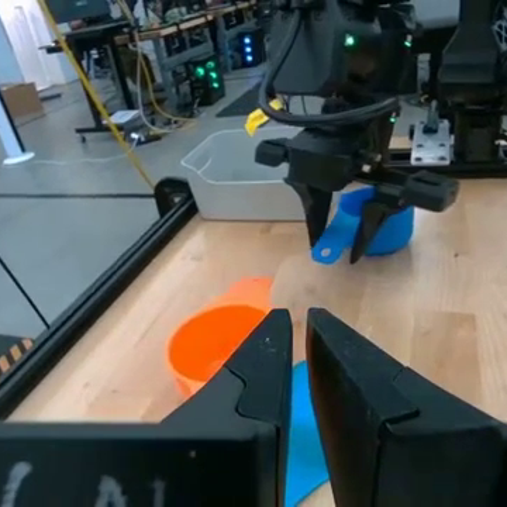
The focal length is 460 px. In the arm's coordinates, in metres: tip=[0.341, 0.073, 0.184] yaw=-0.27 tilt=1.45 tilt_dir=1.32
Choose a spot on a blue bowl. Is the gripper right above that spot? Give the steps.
Blue bowl: pixel (395, 234)
Spot straight below the gripper: below the image
Offset right in the image: about 0.107 m
Offset up in the image: about 0.332 m
Image right, in the arm's axes = (cos(yaw), sin(yaw)) = (cos(-0.27), sin(-0.27)) = (0.964, -0.267)
Image up, in the arm's axes = (-sin(yaw), cos(yaw)) = (0.267, 0.964)
Move = offset right * image right + offset up * image up = 0.107 * (0.964, -0.267) + 0.332 * (0.267, 0.964) = (0.192, 0.291) m
Target = tip + move = (0.341, 0.073) + (0.192, 0.291) = (0.533, 0.364) m
Distance to move = sqrt(0.192^2 + 0.291^2) = 0.349 m
Lined up (within 0.02 m)? 0.349 >= 0.02, so no
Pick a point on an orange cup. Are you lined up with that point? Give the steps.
Orange cup: pixel (206, 338)
Spot straight below the gripper: below the image
Offset right in the image: about -0.070 m
Offset up in the image: about 0.190 m
Image right, in the arm's axes = (cos(yaw), sin(yaw)) = (cos(-0.27), sin(-0.27)) = (0.964, -0.267)
Image up, in the arm's axes = (-sin(yaw), cos(yaw)) = (0.267, 0.964)
Move = offset right * image right + offset up * image up = -0.070 * (0.964, -0.267) + 0.190 * (0.267, 0.964) = (-0.017, 0.202) m
Target = tip + move = (0.341, 0.073) + (-0.017, 0.202) = (0.324, 0.275) m
Distance to move = sqrt((-0.017)^2 + 0.202^2) = 0.203 m
Lined up (within 0.02 m)? 0.203 >= 0.02, so no
